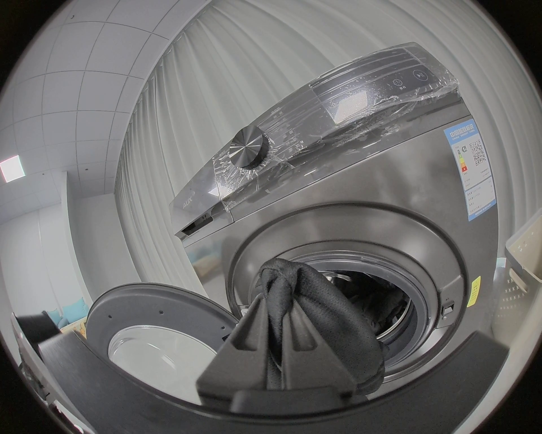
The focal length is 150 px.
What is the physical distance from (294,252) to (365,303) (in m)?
0.403

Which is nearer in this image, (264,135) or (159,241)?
(264,135)

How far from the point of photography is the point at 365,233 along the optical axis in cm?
16.1

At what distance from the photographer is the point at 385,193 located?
13.7 cm

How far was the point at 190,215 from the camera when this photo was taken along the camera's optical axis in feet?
0.939

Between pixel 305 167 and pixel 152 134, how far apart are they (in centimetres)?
171.2

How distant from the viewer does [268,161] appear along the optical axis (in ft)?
0.599

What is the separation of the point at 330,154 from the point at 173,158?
1190 mm

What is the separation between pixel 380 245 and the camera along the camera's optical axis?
156 millimetres

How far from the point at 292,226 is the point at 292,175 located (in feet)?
0.228

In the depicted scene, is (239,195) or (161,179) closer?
(239,195)

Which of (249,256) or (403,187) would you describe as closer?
(403,187)

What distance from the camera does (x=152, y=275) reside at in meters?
1.826

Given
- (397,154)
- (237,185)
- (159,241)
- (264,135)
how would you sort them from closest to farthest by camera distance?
1. (397,154)
2. (264,135)
3. (237,185)
4. (159,241)

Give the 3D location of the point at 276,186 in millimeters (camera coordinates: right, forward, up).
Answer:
(7, 190, 39)

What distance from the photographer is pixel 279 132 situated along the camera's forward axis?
172mm

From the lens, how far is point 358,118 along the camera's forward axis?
12.4 centimetres

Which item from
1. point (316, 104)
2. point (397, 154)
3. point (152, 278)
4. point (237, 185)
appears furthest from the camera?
point (152, 278)

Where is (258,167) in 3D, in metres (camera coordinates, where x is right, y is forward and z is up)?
(-0.018, 0.191, 0.065)

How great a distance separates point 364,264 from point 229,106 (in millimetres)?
965

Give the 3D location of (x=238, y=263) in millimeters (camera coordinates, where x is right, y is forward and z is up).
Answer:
(-62, 267, -89)

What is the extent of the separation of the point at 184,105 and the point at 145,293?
3.870 feet

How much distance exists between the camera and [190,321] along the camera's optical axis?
0.236 metres
